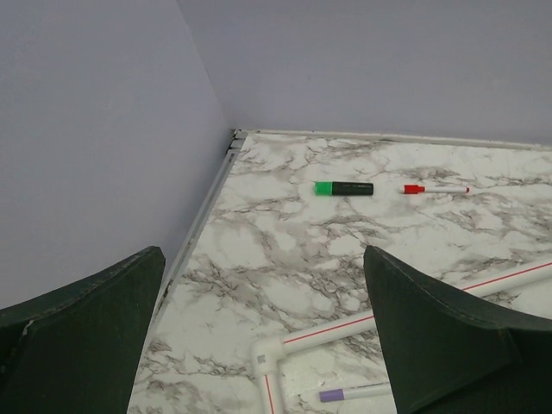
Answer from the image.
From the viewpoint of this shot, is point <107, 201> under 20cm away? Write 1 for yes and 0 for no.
0
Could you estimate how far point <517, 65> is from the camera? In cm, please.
Estimated at 50.9cm.
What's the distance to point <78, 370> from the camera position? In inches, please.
Somewhere near 3.4in.
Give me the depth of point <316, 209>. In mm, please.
It's roughly 609mm from the lens.
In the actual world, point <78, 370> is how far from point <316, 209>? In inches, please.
Just about 21.2in.
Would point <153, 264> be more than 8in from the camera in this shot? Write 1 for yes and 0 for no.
0
